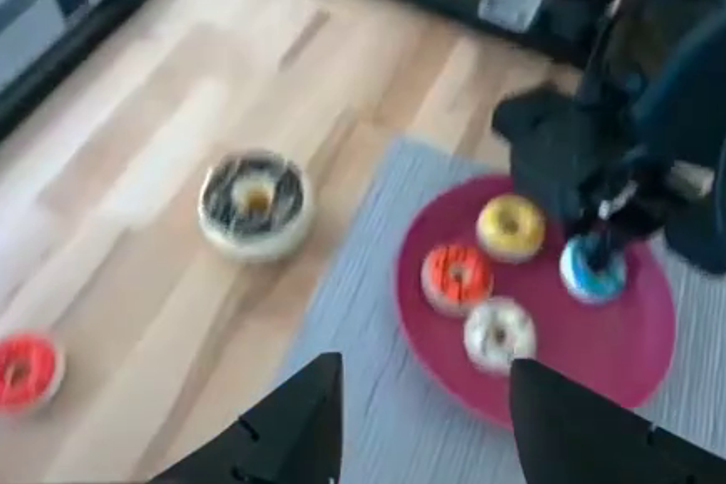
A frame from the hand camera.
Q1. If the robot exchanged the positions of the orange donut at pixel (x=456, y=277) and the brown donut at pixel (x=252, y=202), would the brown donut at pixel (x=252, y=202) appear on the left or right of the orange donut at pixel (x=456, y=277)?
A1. right

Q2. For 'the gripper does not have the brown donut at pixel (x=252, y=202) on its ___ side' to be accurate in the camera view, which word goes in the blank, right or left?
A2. right

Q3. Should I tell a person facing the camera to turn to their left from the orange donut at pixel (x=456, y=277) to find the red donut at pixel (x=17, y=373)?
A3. no

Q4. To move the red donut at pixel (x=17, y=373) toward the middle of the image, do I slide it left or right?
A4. right

